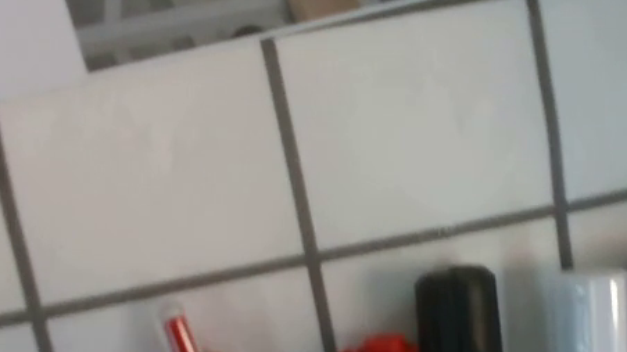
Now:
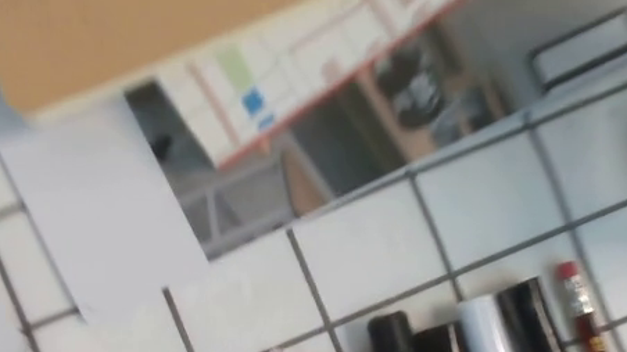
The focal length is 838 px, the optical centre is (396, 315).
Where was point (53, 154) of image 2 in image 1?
out of view
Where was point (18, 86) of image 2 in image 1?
out of view
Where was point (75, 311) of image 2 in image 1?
out of view
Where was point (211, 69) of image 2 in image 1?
out of view
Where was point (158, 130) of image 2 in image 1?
out of view
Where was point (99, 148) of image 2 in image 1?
out of view
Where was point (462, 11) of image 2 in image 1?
out of view
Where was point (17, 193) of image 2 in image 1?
out of view
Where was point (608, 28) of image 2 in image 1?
out of view
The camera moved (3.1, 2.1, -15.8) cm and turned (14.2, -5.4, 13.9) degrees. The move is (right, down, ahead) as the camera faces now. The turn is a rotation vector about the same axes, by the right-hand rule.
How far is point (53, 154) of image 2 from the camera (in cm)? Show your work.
In image 1: out of view, so can't triangulate
Depth ≈ 29.1 cm
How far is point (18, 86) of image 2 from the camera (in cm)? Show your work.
In image 1: out of view, so can't triangulate
Depth ≈ 26.6 cm
